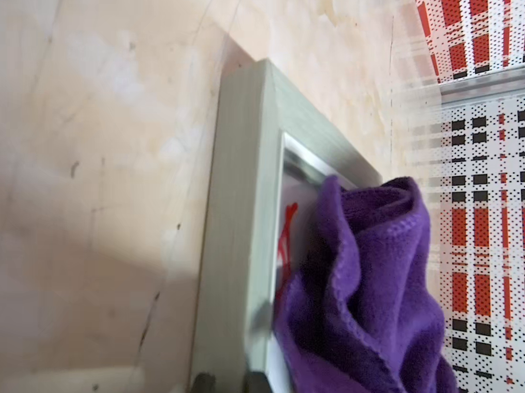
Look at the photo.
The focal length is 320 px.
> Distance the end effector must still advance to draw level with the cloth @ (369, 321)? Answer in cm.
3 centimetres
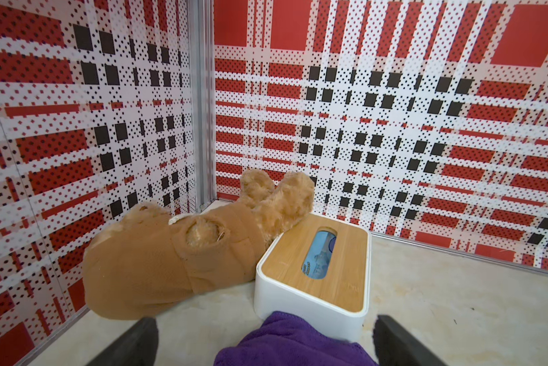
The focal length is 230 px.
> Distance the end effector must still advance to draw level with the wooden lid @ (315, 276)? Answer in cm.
13 centimetres
